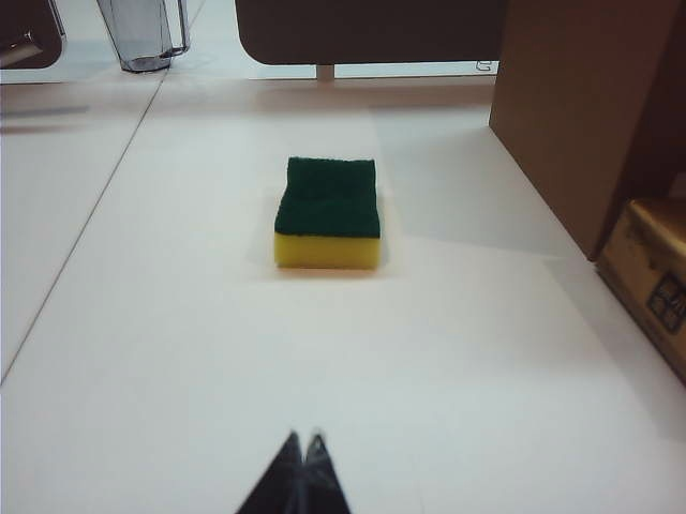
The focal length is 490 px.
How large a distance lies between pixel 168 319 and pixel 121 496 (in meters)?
0.105

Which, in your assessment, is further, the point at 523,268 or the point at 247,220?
the point at 247,220

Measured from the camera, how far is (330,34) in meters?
0.588

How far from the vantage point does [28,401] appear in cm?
24.3

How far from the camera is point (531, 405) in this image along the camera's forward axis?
0.246 meters

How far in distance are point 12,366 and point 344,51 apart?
49.5 centimetres

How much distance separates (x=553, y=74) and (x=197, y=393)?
33.8 centimetres

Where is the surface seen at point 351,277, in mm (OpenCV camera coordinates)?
(-1, 13, 322)

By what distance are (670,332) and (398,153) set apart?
0.913ft

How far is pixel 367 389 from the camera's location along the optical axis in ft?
0.826

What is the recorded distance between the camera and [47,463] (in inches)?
8.58

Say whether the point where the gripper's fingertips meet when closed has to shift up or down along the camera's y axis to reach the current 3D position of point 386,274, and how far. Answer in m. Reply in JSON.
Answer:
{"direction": "up", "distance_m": 0.027}

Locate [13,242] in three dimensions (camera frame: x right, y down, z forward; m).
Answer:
(-0.240, -0.011, 0.346)

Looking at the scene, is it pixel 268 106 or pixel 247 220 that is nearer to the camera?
pixel 247 220

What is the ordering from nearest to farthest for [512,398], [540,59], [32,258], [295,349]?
[512,398], [295,349], [32,258], [540,59]

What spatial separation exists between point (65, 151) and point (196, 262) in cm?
23.0

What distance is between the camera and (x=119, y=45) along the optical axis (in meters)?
0.616

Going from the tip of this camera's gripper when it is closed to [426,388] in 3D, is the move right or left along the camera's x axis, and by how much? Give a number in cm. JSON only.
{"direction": "right", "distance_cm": 4.8}

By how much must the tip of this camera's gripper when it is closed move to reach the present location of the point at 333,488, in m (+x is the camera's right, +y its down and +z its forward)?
(0.002, 0.058, 0.107)

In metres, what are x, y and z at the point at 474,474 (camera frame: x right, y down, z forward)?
(0.054, 0.096, 0.217)

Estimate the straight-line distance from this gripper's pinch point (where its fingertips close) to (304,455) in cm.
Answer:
13.8

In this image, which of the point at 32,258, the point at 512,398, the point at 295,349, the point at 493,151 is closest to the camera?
the point at 512,398

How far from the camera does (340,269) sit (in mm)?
329

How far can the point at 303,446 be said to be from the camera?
0.227 meters

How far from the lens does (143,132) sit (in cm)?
49.5

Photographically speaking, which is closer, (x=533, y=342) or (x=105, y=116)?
(x=533, y=342)

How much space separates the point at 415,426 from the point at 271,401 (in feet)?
0.237
